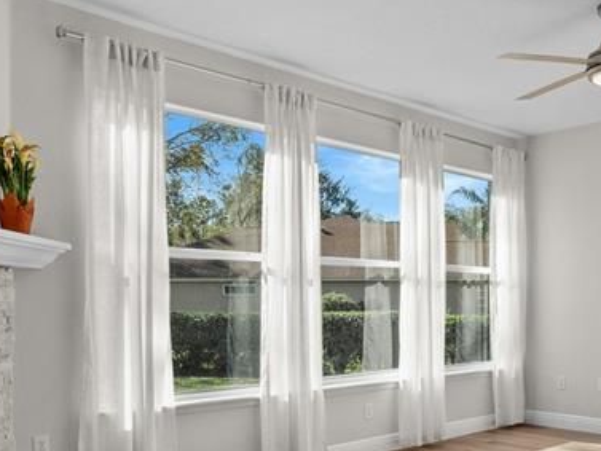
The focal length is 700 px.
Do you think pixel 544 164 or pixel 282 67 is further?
pixel 544 164

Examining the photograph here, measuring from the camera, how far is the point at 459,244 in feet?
20.2

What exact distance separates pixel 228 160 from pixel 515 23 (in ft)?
6.37

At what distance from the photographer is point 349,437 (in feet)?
16.7

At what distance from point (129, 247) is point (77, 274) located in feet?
1.04

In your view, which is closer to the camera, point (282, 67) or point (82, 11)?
point (82, 11)

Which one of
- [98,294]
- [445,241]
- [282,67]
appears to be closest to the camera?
[98,294]

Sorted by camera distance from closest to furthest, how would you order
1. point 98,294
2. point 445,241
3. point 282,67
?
point 98,294 → point 282,67 → point 445,241

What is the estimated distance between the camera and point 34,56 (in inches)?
155

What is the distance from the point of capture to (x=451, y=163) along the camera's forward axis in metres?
6.19

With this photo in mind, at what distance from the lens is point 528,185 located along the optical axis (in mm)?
6743

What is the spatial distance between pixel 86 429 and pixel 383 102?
3.32 metres

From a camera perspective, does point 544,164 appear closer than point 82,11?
No

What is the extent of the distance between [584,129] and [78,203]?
456 cm

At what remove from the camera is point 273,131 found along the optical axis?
4.76 m

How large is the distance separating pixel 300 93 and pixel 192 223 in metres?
1.24

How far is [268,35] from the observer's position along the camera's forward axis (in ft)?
14.5

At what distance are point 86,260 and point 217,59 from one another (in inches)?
62.3

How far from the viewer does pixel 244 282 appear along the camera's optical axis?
15.1ft

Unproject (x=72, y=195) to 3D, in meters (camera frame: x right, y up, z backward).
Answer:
(-1.22, 0.14, -3.96)

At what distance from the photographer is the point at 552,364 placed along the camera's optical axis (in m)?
6.38

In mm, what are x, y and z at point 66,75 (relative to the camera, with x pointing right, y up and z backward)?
(-1246, 781, -4030)

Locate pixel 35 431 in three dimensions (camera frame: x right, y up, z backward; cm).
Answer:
(-136, -109, -365)
